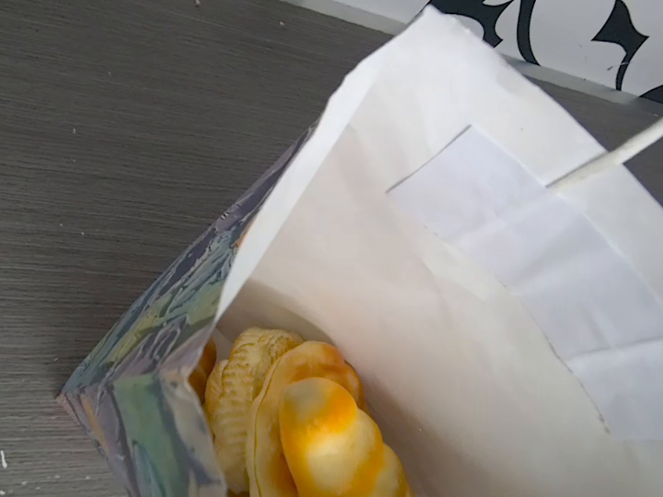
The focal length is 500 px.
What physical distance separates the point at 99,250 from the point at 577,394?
0.275 m

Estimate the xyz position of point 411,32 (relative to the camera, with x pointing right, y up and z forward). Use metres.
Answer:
(0.016, 0.044, 0.120)

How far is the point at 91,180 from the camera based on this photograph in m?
0.326

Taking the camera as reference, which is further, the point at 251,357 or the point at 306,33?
the point at 306,33

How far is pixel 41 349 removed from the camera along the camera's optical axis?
11.00 inches

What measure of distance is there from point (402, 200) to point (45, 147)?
267mm

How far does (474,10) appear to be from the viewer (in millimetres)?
527

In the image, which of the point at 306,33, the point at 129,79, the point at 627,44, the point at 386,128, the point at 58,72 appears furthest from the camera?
the point at 627,44

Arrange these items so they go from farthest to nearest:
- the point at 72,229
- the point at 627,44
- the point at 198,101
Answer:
1. the point at 627,44
2. the point at 198,101
3. the point at 72,229

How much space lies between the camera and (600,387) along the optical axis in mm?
182

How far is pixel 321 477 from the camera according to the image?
0.639 feet

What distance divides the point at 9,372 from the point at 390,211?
24.7 cm

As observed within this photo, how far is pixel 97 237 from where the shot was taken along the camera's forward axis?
0.318 metres

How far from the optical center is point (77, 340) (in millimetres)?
293

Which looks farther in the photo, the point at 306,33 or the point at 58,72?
the point at 306,33

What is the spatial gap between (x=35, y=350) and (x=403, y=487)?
0.739 ft

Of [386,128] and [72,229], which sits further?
[72,229]

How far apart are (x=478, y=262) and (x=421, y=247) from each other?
0.059 ft

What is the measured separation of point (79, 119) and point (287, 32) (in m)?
0.210

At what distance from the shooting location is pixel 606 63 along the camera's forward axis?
2.121 ft

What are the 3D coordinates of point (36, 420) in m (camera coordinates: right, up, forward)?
(-0.180, -0.099, 0.268)

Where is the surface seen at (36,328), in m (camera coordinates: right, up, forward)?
(-0.187, -0.047, 0.281)

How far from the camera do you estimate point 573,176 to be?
0.143 meters
